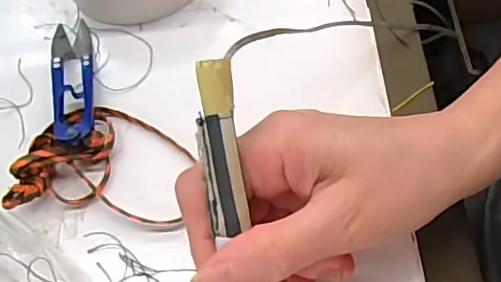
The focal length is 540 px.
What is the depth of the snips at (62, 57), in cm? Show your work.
Edges: (77, 20), (79, 143)
Actual size ≈ 6.7 cm
Apparent size = √((79 − 77)² + (143 − 20)²) = 123 px
Distance = focal length × actual size ÷ apparent size = 540 × 6.7 ÷ 123 = 29.4 cm
